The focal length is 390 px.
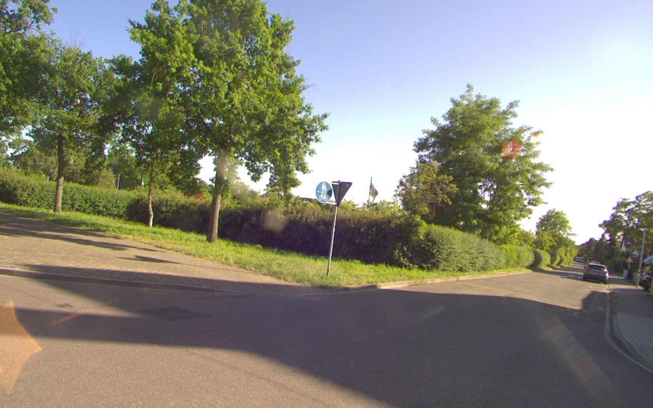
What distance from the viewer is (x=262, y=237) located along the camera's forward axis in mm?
21730

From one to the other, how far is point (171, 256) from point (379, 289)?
6.47m

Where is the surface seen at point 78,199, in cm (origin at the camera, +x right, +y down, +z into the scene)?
(-1992, -33, 3116)

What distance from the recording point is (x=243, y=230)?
22.6 metres

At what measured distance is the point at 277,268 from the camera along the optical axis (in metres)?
11.8

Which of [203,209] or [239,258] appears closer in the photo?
[239,258]

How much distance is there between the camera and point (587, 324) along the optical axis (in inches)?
400

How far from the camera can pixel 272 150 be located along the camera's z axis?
1574 centimetres

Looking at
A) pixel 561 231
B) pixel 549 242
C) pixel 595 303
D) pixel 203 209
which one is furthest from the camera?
pixel 561 231

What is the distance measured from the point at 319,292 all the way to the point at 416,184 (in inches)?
386

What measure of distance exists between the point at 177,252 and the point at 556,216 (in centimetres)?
6861

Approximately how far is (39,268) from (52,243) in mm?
4065

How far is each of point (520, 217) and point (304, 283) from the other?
19851 mm

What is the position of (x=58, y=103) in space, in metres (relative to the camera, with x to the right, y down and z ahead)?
(-14.60, -5.23, 21.33)

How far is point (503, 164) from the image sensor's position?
25.8 metres

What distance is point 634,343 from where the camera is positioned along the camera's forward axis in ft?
25.9

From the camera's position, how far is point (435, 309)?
360 inches

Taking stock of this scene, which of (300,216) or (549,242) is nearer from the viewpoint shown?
(300,216)

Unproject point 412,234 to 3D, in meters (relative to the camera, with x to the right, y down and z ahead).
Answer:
(3.88, 1.33, 17.60)

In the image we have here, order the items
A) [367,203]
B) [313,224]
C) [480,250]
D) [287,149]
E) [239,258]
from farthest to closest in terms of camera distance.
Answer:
1. [367,203]
2. [480,250]
3. [313,224]
4. [287,149]
5. [239,258]

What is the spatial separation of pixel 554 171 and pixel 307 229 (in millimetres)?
16338

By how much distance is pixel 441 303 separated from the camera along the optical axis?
400 inches

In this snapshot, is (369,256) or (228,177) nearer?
(228,177)
